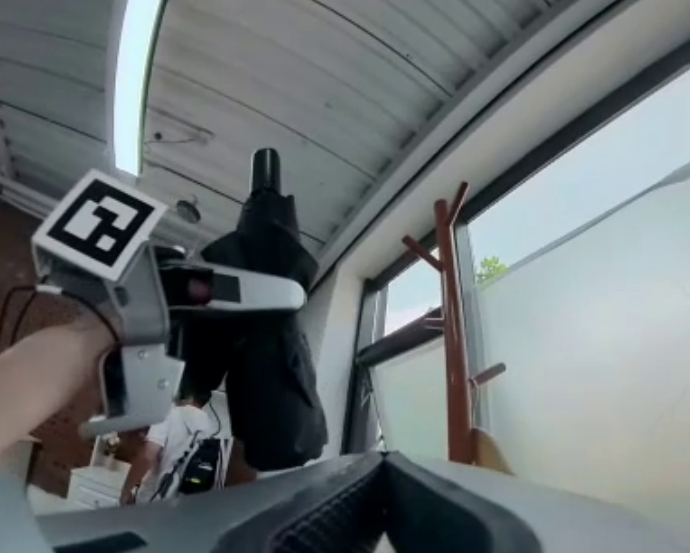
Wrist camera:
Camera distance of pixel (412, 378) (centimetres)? About 136.5 cm.
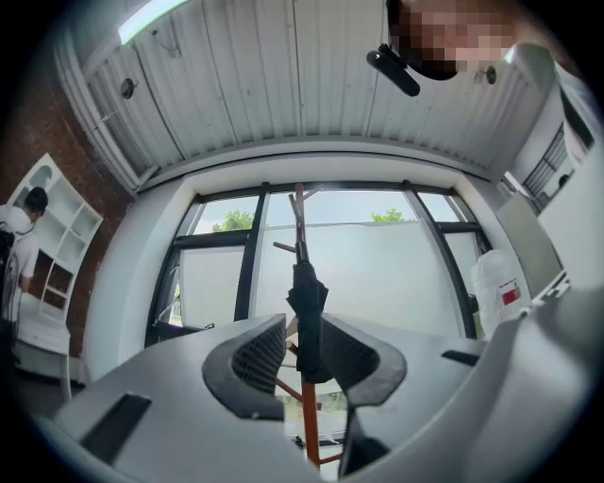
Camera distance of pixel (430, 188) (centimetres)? About 137.1 cm.
